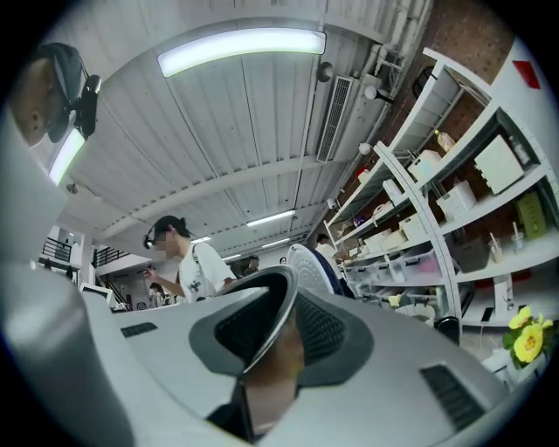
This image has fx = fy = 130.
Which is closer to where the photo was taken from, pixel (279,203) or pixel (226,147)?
pixel (226,147)
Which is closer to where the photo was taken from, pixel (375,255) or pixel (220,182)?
pixel (375,255)
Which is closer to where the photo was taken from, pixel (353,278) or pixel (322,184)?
pixel (353,278)
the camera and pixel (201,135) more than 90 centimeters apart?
yes
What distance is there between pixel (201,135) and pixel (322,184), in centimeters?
272 centimeters
